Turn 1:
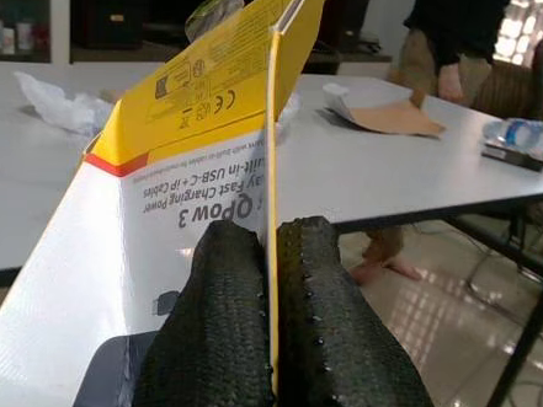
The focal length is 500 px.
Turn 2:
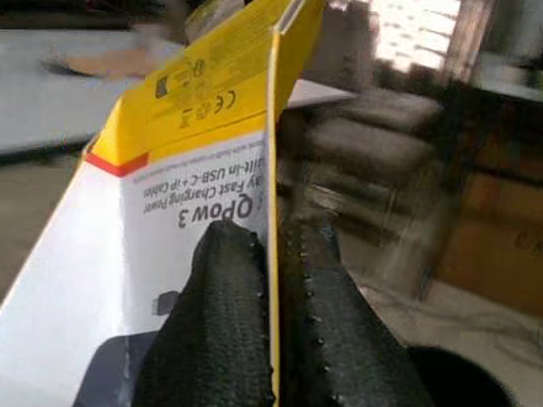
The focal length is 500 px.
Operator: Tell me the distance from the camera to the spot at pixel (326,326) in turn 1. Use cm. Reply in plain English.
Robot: The depth is 6 centimeters.
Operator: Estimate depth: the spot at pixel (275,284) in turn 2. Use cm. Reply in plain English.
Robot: Somewhere near 7 centimeters.
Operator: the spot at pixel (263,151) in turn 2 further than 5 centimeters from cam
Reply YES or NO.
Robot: YES
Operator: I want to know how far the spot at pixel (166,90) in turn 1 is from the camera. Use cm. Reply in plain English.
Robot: Depth: 16 centimeters.
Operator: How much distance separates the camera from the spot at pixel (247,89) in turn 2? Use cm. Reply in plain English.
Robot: I'd estimate 13 centimeters.
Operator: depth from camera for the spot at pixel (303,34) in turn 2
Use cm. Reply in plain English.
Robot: The camera is 13 centimeters from the spot at pixel (303,34) in turn 2.
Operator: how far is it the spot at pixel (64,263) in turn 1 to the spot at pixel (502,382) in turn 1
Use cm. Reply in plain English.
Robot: Around 121 centimeters, point to point.
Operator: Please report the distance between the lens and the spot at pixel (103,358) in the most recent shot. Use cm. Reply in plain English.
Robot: Approximately 12 centimeters.
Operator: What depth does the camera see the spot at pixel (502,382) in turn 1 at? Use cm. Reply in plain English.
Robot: The camera is 114 centimeters from the spot at pixel (502,382) in turn 1.
